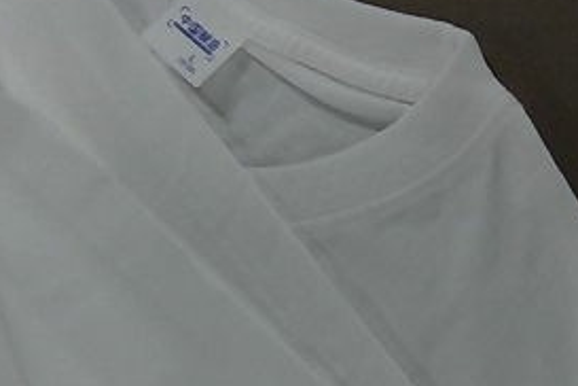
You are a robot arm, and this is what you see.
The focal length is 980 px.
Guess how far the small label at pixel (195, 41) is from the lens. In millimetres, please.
Approx. 342 millimetres
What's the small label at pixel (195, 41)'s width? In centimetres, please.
Approx. 2.6 centimetres
